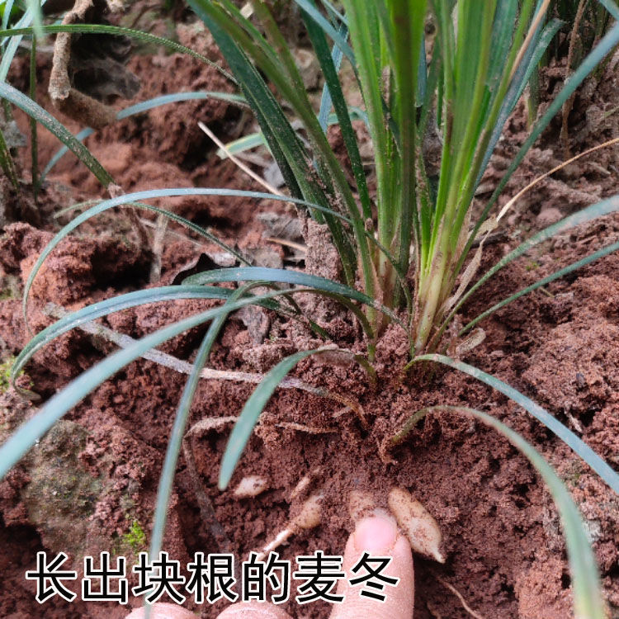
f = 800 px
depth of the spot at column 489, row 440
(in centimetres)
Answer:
23.0
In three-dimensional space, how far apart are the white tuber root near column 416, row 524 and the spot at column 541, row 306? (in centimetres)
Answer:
7.9
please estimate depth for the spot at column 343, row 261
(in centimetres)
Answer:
23.2
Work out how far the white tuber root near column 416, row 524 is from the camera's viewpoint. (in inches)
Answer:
9.0
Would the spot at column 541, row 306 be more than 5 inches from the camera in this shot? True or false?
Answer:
True.
